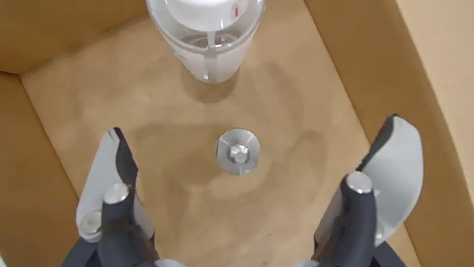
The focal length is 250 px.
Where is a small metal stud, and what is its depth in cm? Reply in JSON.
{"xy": [238, 159], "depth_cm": 17.7}
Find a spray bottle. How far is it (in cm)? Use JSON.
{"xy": [205, 9], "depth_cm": 6.6}
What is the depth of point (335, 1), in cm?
15.1
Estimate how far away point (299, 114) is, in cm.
18.1
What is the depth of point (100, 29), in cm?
16.3
